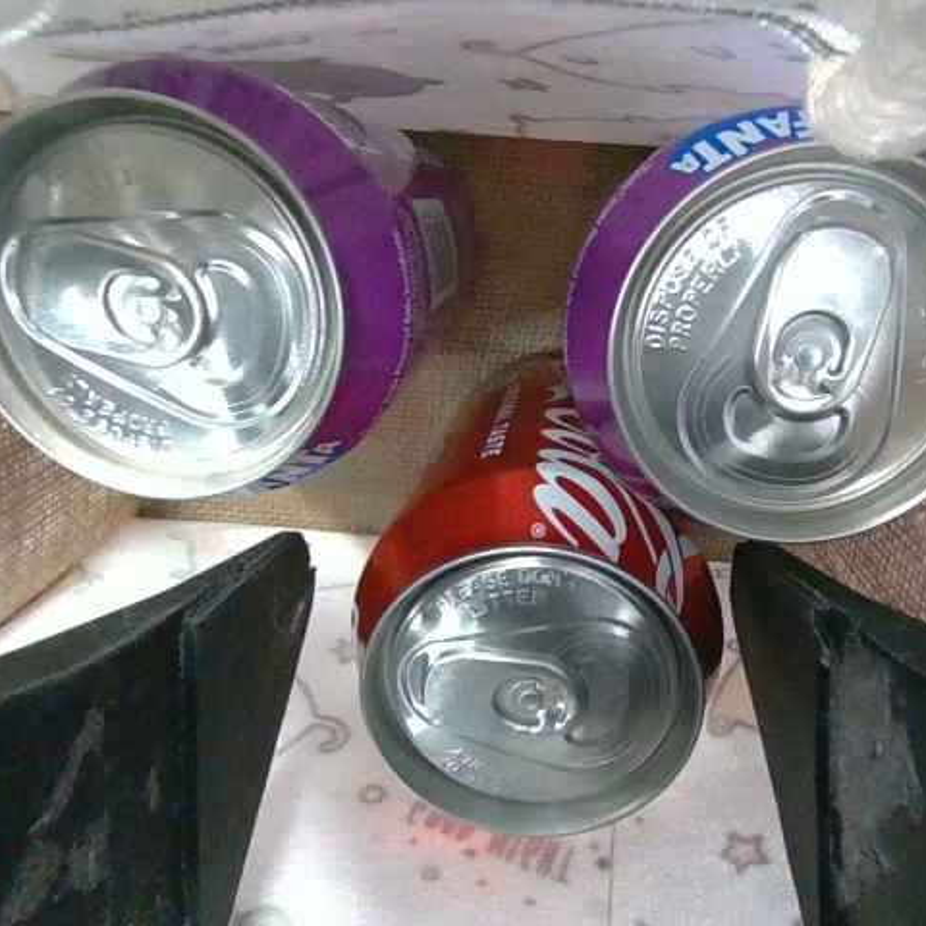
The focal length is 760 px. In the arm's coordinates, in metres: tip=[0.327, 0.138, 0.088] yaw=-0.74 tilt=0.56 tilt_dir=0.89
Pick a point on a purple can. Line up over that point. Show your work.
Purple can: pixel (203, 269)
Spot straight below the gripper: (535, 543)
Error right in the picture ≈ -0.042 m
Error up in the picture ≈ 0.055 m
Picture right, in the arm's axes = (cos(yaw), sin(yaw)) = (cos(-0.74), sin(-0.74)) = (0.738, -0.674)
Picture up, in the arm's axes = (-sin(yaw), cos(yaw)) = (0.674, 0.738)
Move = error right · picture right + error up · picture up = -0.042 · (0.738, -0.674) + 0.055 · (0.674, 0.738) = (0.006, 0.069) m
Target = tip + move = (0.327, 0.138) + (0.006, 0.069) = (0.333, 0.207) m
Length of the move = √(0.006² + 0.069²) = 0.069 m
Lined up before the move (within 0.02 m)? 0.069 ≥ 0.02, so no
